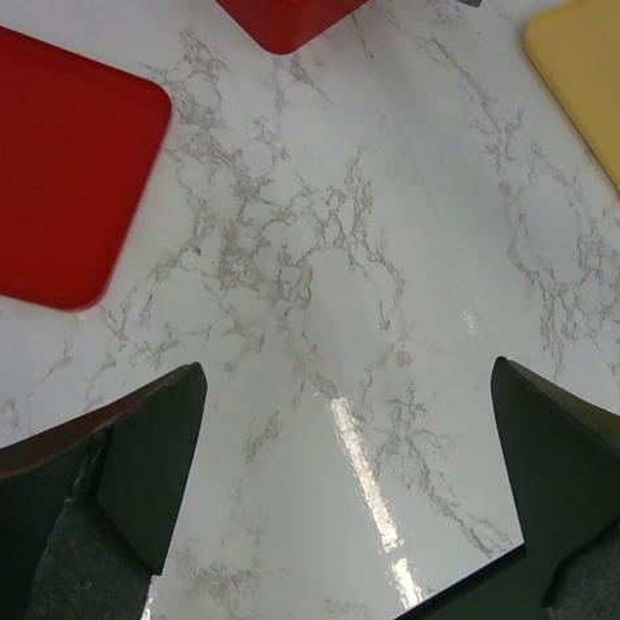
What is the Euclidean distance from the gripper fingertips to the red tray located at x=47, y=134? Use inches. Round it. Write numbers in words. thirteen inches
Report the distance the red box located at x=282, y=25 lies ahead of the fingertips along the gripper's heading. Use inches. Round it. Write numbers in words. fourteen inches
The gripper must shift which way to line up with the red box located at x=282, y=25, left or right? left
